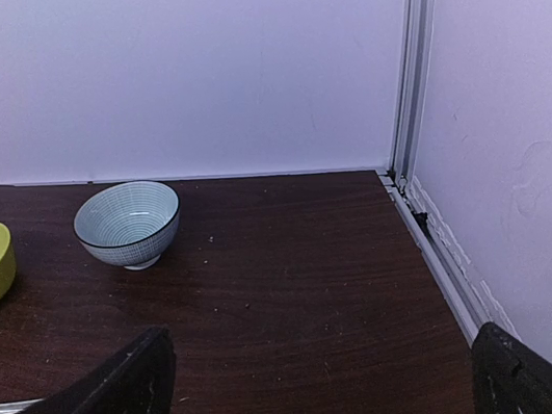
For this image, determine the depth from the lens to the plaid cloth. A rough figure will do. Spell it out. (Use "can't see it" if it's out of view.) can't see it
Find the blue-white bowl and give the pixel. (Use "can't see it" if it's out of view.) (127, 223)
